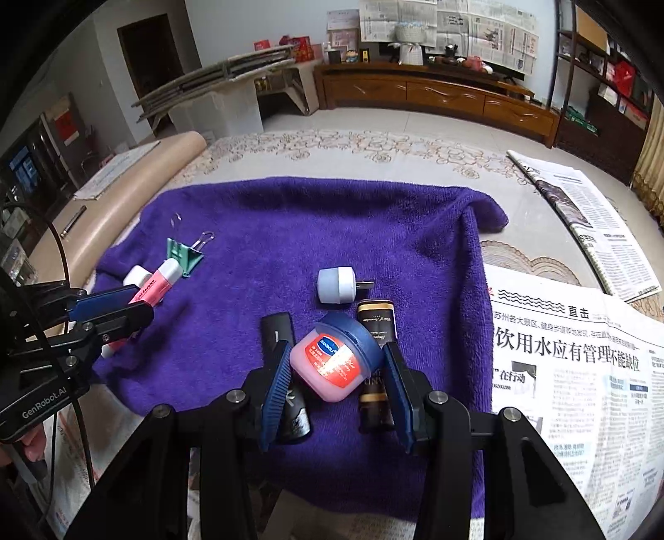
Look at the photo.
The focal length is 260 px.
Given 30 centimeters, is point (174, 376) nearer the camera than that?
yep
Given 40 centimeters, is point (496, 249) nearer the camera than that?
yep
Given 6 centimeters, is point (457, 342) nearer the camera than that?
nope
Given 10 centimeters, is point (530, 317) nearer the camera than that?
nope
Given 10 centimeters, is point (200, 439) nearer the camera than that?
yep
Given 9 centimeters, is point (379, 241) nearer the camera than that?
nope
